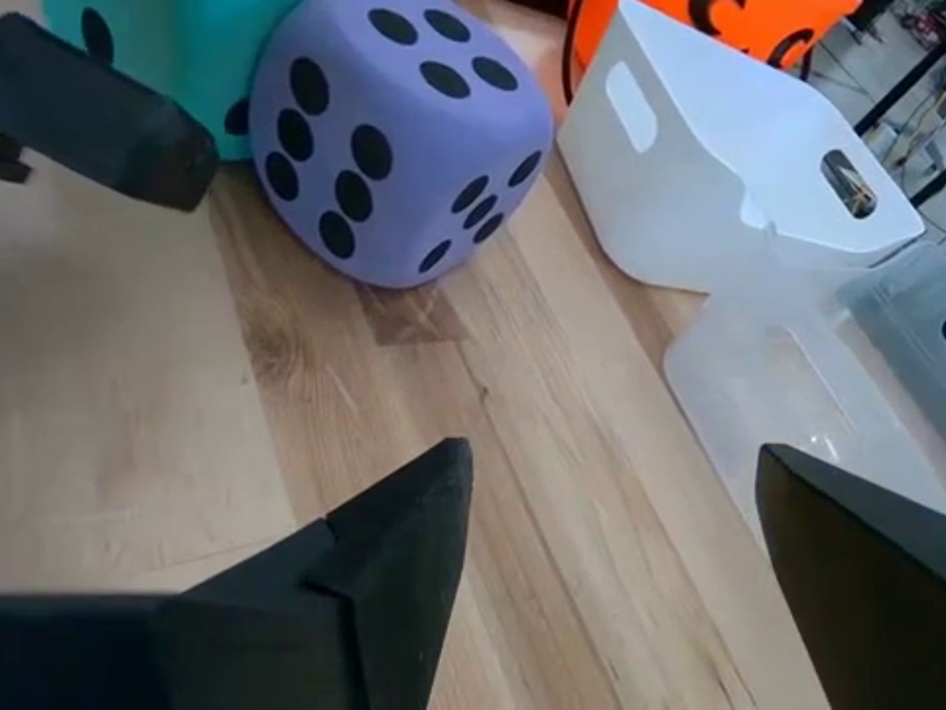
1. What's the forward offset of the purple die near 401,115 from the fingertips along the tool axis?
0.106 metres
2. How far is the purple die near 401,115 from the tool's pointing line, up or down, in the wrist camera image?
0.056 metres up
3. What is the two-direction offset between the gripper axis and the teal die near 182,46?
0.125 metres to the left, 0.076 metres up
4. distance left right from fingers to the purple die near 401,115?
0.056 metres to the left
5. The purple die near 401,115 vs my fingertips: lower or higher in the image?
higher
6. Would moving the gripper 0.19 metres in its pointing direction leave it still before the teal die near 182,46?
no
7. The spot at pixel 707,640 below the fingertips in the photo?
yes
